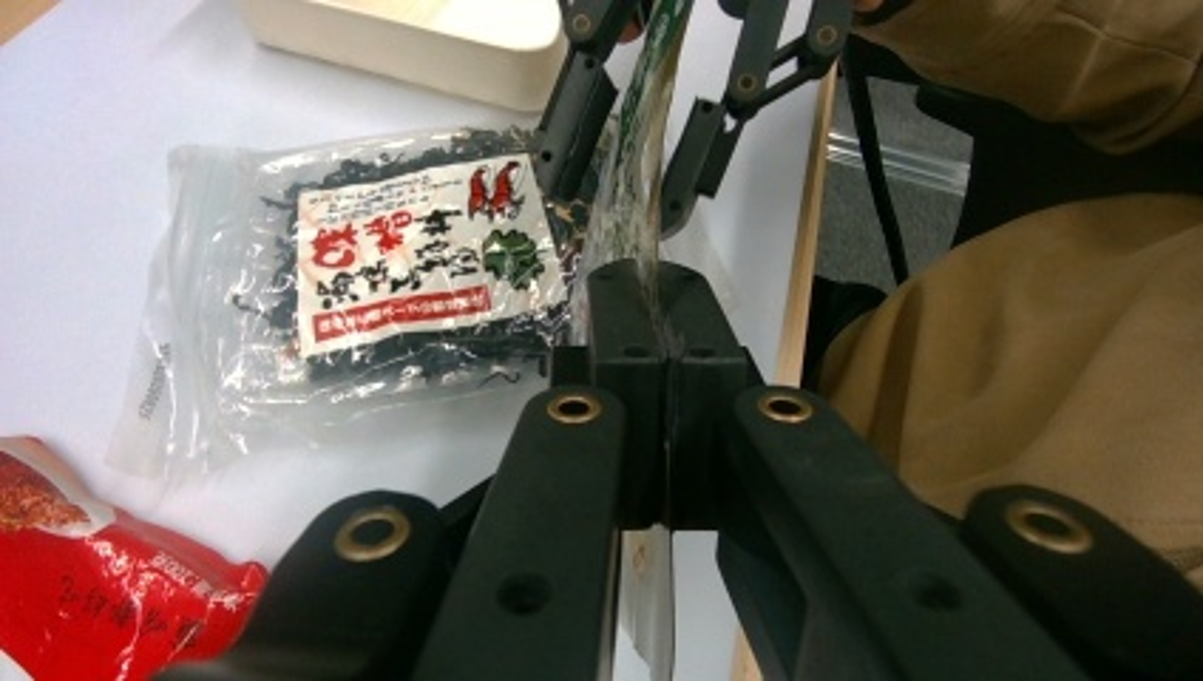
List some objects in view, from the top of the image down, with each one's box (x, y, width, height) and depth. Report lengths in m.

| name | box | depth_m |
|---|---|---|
| dried seaweed package | [230, 128, 346, 272] | 0.290 |
| red food package | [0, 437, 267, 244] | 0.216 |

